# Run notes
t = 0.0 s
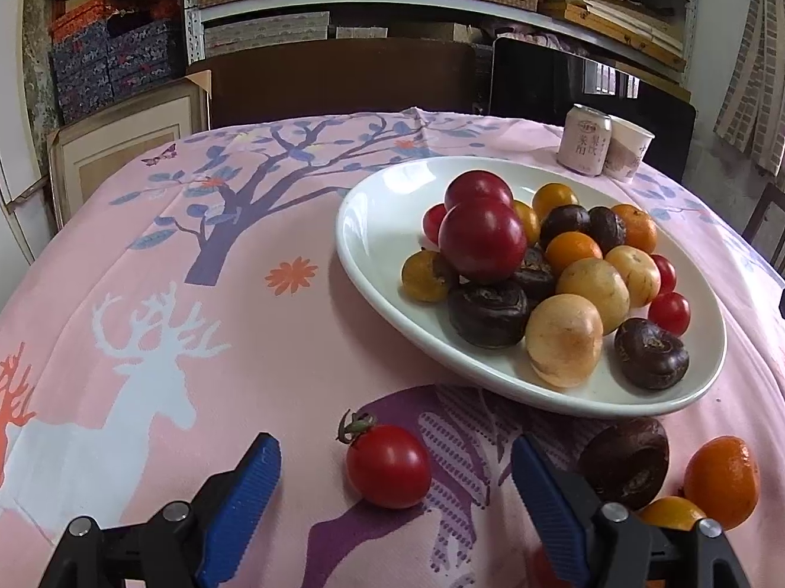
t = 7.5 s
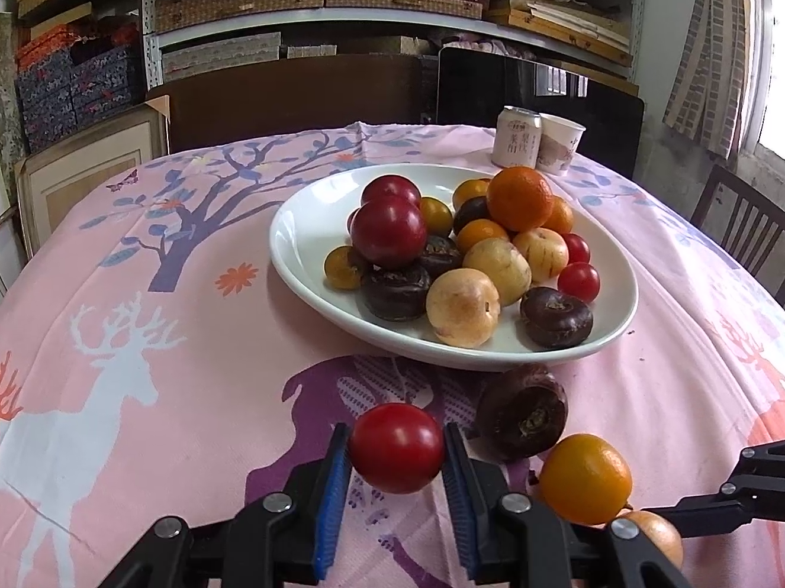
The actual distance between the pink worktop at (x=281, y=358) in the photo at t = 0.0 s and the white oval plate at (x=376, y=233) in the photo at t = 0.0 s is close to 98 millimetres.
